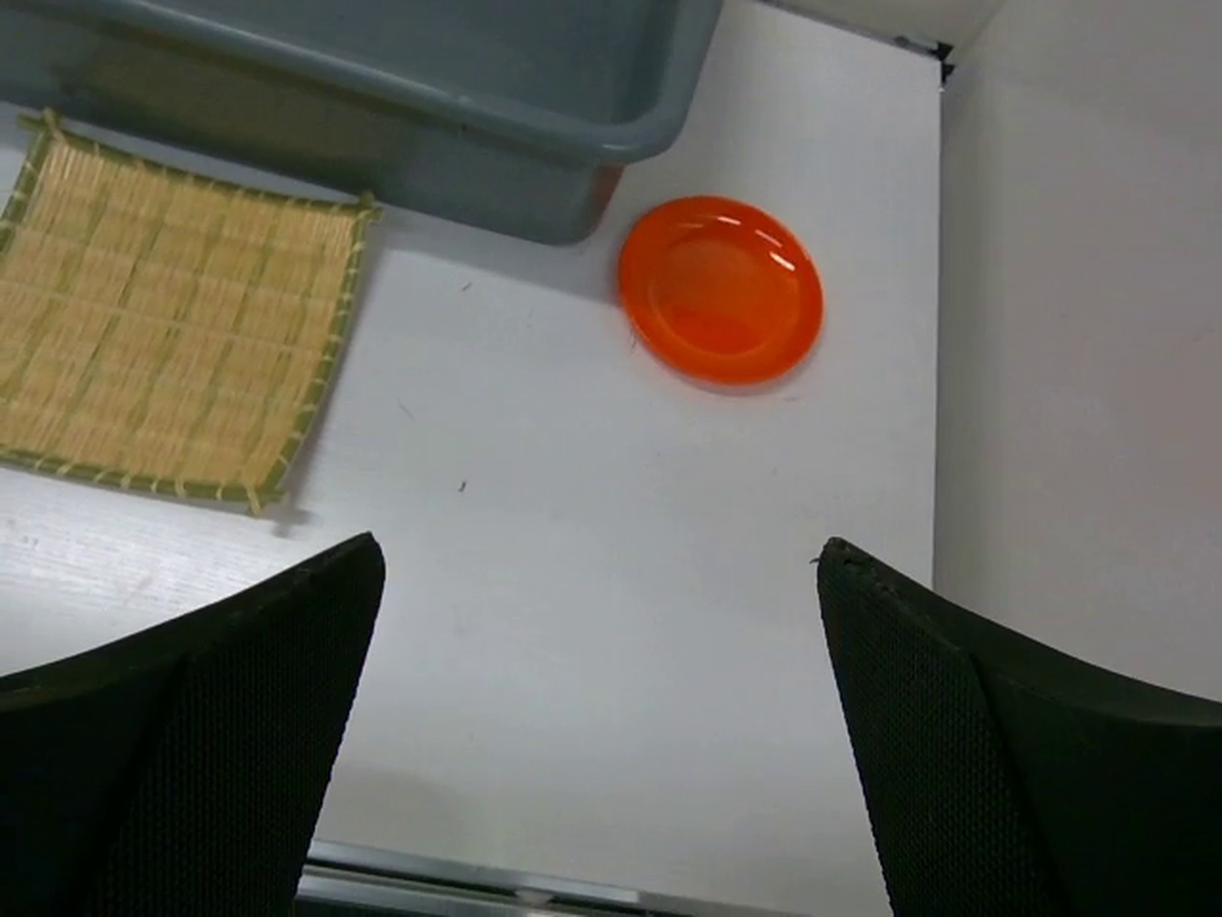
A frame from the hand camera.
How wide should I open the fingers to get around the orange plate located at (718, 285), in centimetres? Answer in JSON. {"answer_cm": 15.0}
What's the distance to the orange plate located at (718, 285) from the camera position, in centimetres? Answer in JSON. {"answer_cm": 53.7}
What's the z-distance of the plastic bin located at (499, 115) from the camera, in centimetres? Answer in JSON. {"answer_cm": 38.1}
